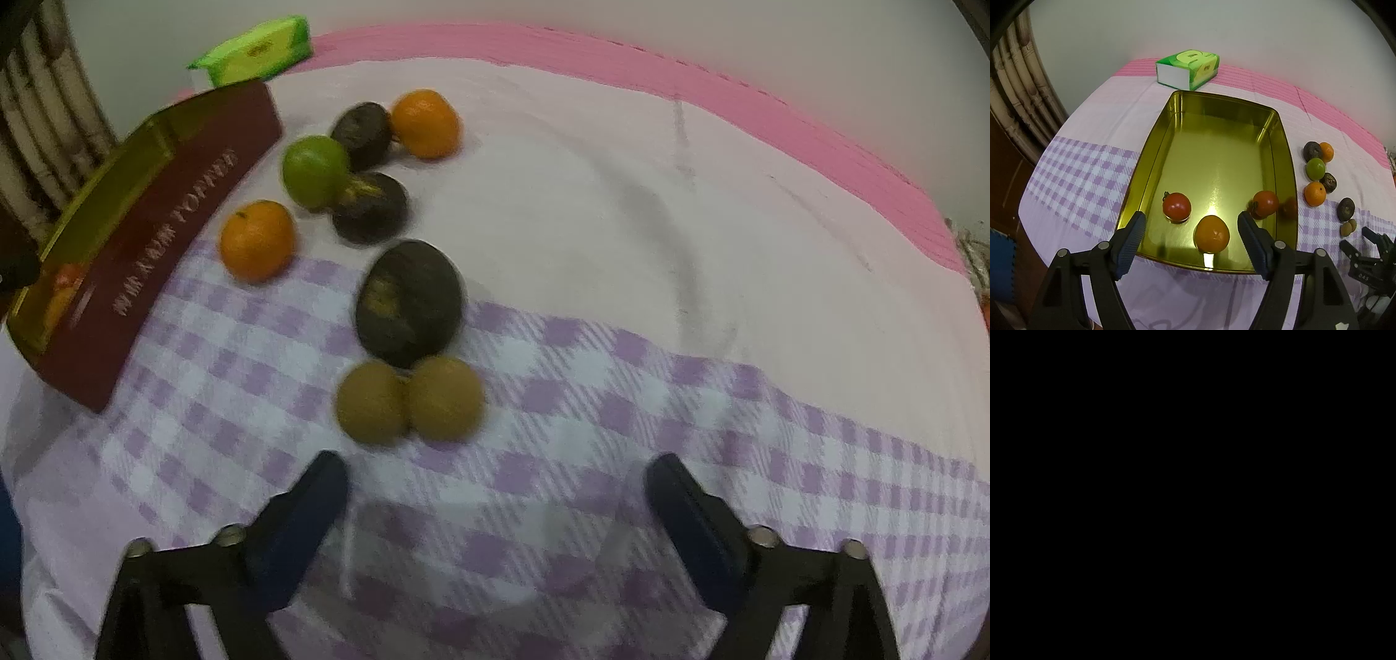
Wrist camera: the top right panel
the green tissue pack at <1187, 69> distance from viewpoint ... 261 millimeters
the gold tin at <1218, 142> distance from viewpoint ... 236 millimeters
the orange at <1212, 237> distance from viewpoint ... 140 millimeters
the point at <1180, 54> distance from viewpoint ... 292 millimeters
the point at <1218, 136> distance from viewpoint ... 243 millimeters
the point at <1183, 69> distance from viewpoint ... 264 millimeters
